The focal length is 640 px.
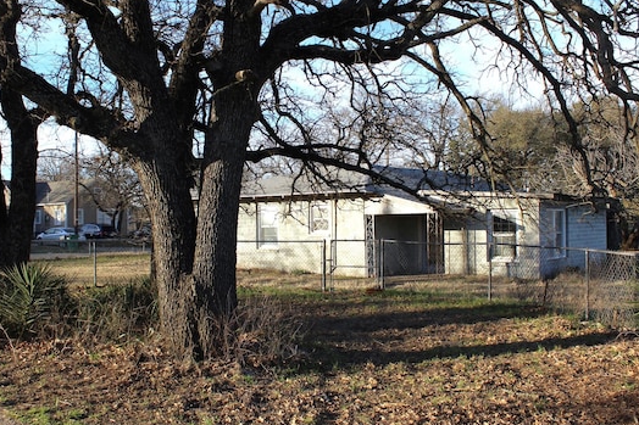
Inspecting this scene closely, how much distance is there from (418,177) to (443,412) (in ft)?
60.4

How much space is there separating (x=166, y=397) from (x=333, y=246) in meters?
15.0

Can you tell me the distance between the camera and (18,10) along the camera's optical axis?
26.4 feet

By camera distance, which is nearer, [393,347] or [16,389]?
[16,389]

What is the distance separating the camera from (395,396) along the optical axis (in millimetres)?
6641

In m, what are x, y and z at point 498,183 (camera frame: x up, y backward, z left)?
(0.53, -11.76, -3.24)

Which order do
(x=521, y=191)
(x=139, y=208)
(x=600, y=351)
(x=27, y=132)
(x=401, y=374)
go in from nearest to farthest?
(x=401, y=374) < (x=600, y=351) < (x=27, y=132) < (x=521, y=191) < (x=139, y=208)

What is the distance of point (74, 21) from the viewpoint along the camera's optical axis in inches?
332

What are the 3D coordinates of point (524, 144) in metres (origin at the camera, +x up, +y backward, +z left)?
(3.46, -32.92, -10.40)

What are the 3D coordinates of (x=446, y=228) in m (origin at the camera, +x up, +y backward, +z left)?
(-0.52, -21.23, -4.18)

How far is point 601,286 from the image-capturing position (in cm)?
1326

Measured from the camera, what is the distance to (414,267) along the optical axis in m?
22.2

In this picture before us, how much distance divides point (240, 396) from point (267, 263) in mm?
16939

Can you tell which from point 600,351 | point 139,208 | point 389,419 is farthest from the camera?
point 139,208

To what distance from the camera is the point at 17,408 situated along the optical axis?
19.8ft

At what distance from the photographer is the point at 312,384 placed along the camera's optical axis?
7.01 m

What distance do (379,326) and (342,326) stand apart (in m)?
0.64

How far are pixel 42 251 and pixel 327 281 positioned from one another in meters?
25.2

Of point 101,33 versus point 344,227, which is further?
point 344,227

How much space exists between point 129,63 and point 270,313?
3586 mm

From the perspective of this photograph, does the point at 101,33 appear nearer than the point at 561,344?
Yes

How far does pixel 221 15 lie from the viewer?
26.6 ft

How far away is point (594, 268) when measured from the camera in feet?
66.1
